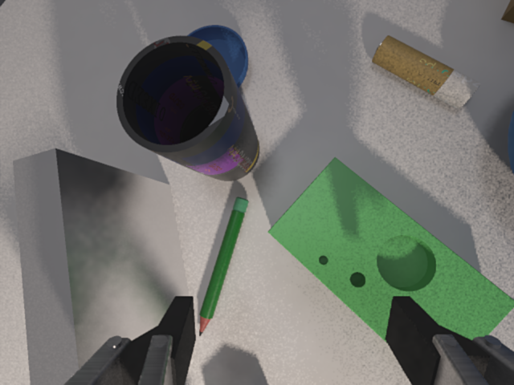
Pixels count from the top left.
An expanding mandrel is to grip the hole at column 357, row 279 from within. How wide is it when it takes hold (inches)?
0.3 in
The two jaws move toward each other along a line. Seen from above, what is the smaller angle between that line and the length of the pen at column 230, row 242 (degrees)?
73 deg
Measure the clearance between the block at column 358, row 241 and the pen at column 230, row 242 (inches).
0.9 in
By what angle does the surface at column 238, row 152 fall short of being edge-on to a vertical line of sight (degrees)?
2 deg
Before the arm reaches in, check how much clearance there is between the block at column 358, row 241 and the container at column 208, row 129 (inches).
1.6 in
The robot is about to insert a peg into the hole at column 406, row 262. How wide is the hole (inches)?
1.2 in
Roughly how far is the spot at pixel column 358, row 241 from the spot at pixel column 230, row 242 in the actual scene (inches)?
3.3 in
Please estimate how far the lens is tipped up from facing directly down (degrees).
12 deg
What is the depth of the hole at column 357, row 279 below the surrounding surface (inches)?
0.4 in
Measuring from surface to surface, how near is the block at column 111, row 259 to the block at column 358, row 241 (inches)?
2.7 in
